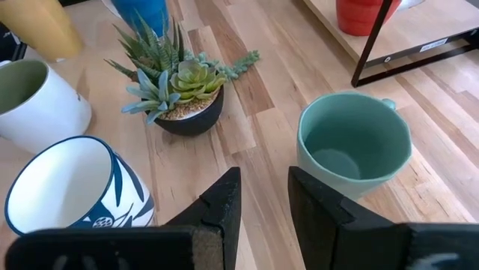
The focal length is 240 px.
Input: Were the wrist camera rolled upside down about its lens axis, would the teal mug show up to the right or left of the plant?
Output: left
Input: To keep the plant from colliding with the teal mug, which sideways direction in the image should it not be moved, right or left?
Output: right
